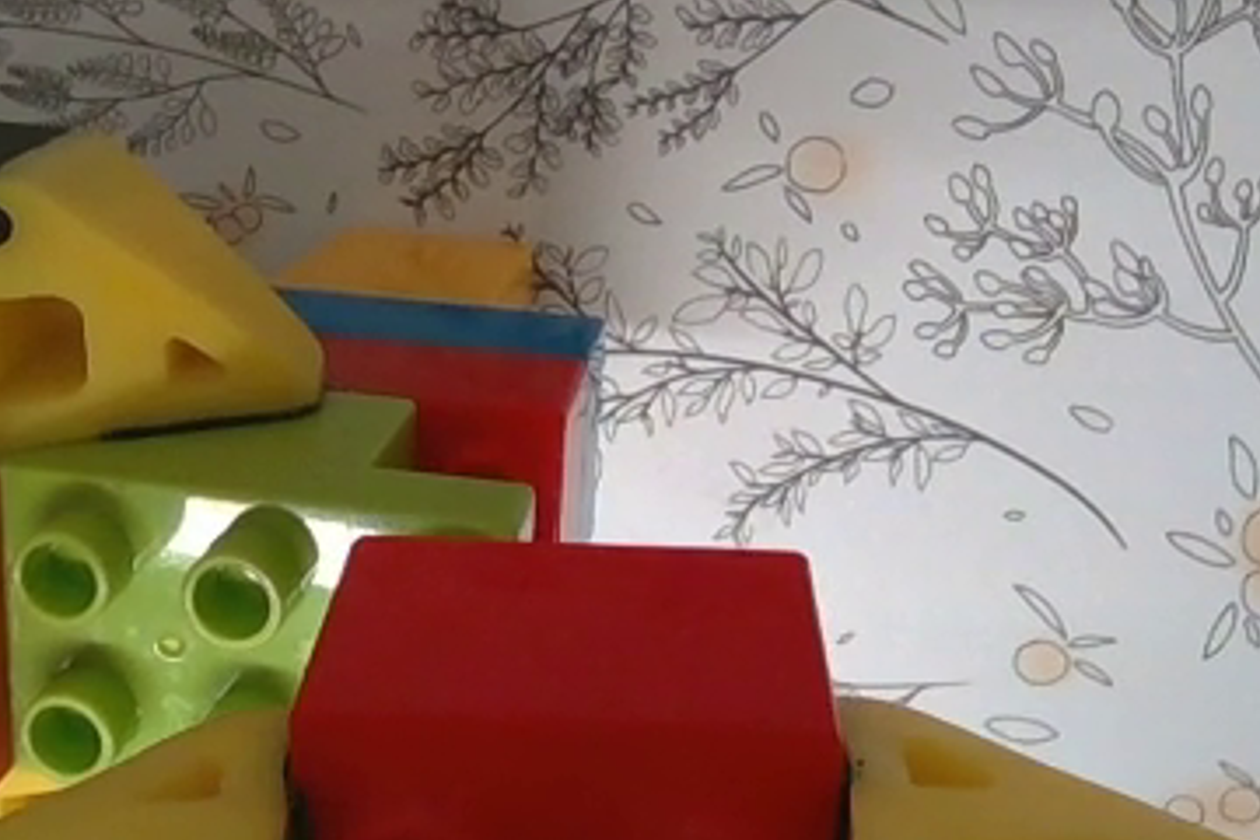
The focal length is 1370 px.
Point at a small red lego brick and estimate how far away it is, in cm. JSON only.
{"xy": [568, 754], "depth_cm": 7.8}
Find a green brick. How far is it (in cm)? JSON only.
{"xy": [176, 558], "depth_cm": 12.2}
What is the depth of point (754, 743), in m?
0.078
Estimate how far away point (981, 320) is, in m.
0.214
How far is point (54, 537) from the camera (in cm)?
11.9
